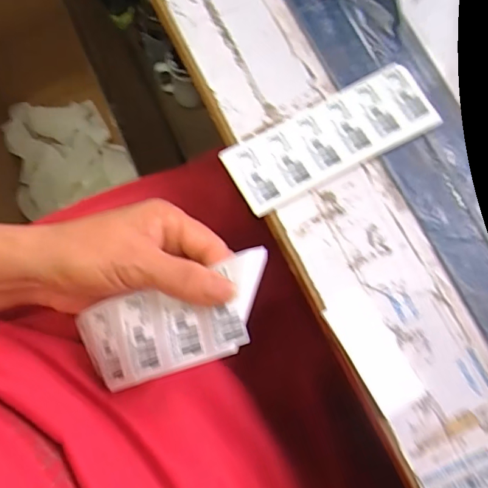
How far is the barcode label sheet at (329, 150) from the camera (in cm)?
33.6
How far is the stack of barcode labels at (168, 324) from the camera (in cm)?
26.6
